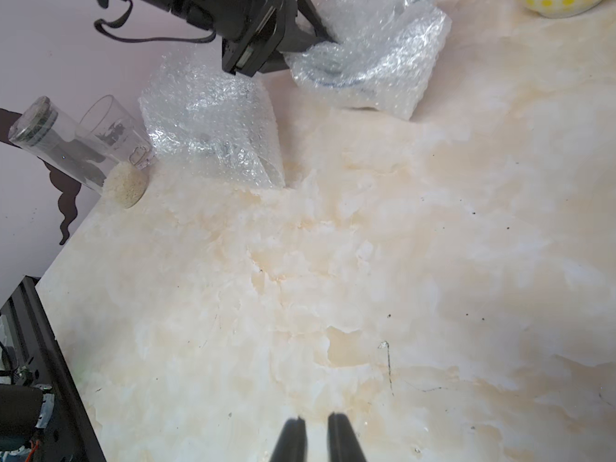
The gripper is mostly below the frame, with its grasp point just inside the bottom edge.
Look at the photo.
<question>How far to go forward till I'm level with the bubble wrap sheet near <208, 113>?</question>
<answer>To be level with the bubble wrap sheet near <208, 113>, the gripper must still advance 31.5 cm.</answer>
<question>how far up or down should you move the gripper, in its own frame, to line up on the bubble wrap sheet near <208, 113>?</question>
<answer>The gripper's vertical error to the bubble wrap sheet near <208, 113>, expressed in its own frame, is 6.9 cm up.</answer>
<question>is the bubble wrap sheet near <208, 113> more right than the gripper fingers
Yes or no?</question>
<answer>No.</answer>
